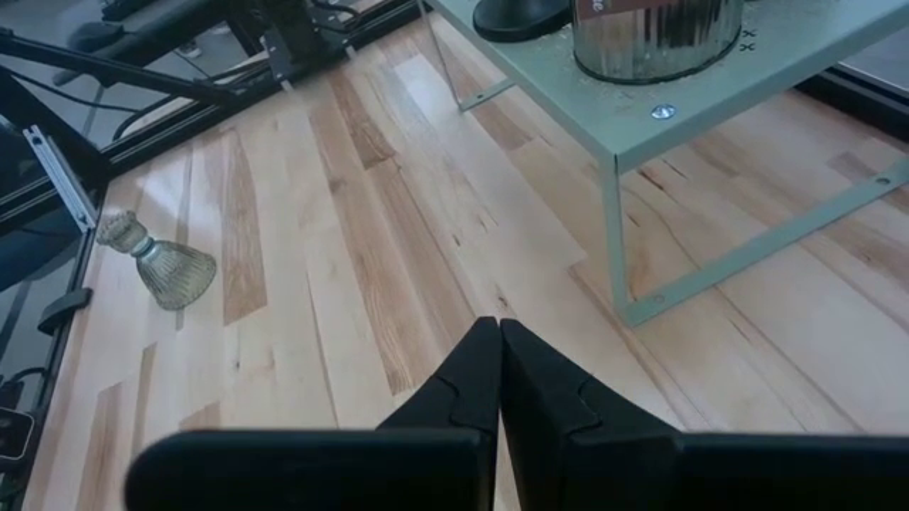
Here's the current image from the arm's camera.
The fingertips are 0.190 m off the tabletop.
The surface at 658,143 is 0.144 m above the tabletop.
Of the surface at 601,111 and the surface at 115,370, the surface at 115,370 is lower.
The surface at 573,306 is 0.000 m above the tabletop.
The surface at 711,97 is 0.149 m above the tabletop.
